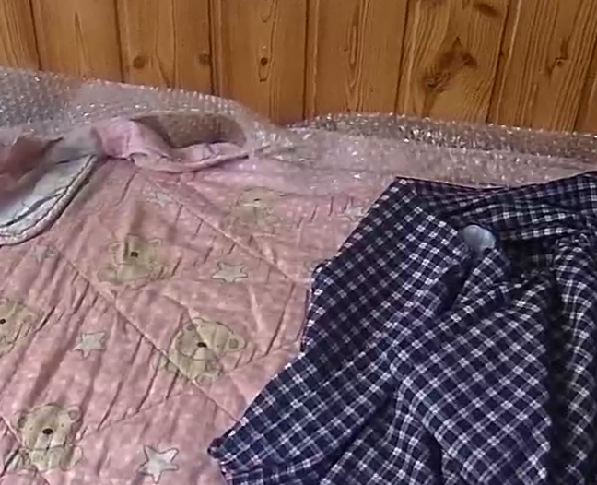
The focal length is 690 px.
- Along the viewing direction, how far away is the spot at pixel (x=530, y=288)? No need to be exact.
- about 0.41 m
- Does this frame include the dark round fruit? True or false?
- false
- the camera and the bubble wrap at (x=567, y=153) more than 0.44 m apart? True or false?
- true
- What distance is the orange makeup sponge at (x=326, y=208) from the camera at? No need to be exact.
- no orange makeup sponge visible
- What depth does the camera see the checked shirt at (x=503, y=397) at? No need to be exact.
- about 0.35 m
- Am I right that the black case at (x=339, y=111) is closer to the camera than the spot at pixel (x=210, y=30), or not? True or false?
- no black case in view
